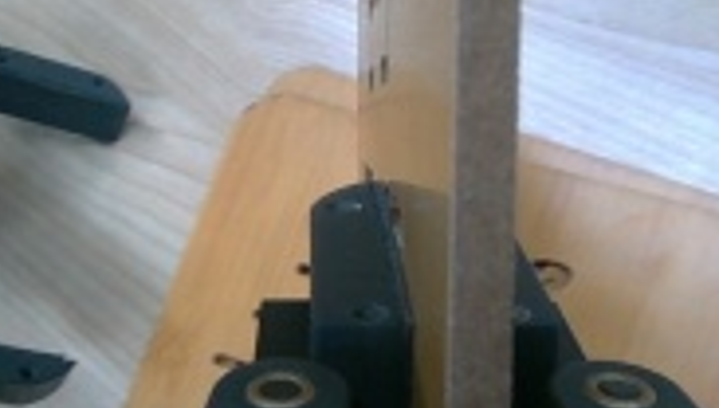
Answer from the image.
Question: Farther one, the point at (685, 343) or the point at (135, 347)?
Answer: the point at (135, 347)

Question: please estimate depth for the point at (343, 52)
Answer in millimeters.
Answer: 242 mm

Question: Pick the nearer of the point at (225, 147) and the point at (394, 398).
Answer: the point at (394, 398)

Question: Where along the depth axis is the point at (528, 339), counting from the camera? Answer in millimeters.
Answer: 81 mm

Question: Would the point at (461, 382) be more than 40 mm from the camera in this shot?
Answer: yes

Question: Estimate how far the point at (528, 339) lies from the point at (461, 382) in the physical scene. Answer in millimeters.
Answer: 18 mm

